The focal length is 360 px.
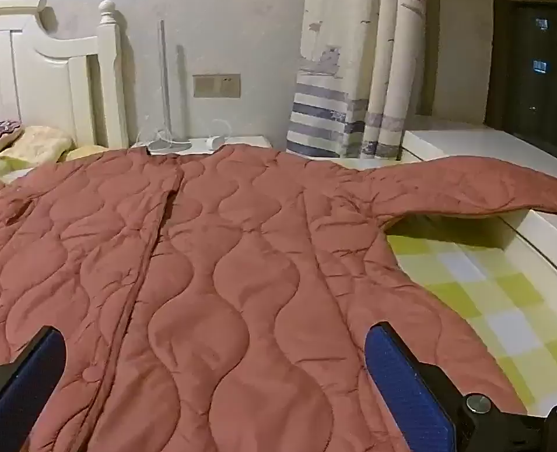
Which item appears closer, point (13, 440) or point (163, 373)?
point (13, 440)

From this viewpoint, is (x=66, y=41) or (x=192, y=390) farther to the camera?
(x=66, y=41)

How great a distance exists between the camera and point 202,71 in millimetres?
1237

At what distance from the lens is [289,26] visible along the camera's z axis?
3.970 feet

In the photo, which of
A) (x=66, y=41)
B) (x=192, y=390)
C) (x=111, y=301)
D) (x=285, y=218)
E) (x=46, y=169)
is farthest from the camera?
(x=66, y=41)

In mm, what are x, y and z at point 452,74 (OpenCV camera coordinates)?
(505, -416, 862)

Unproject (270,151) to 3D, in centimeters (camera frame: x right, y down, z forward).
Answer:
(-1.2, -13.0, 62.4)

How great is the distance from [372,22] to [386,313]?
75.1cm

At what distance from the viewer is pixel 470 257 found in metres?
0.414

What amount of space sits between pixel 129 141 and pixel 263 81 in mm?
574

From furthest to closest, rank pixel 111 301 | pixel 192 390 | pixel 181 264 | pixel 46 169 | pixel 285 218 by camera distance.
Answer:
pixel 46 169 > pixel 285 218 > pixel 181 264 > pixel 111 301 > pixel 192 390

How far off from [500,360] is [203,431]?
0.849 feet

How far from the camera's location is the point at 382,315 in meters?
0.275

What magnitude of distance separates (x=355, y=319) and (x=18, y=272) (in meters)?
0.326

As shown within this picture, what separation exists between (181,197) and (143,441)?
0.346 metres

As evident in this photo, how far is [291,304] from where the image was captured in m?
0.295

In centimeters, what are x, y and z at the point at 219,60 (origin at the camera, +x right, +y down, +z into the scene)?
(-20.4, -61.7, 122.9)

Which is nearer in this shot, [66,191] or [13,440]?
[13,440]

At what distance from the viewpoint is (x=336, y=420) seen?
20.1cm

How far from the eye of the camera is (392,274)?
328 millimetres

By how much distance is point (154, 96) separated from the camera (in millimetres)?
1244

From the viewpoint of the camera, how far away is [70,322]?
0.250m

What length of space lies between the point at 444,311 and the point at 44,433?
0.295 meters
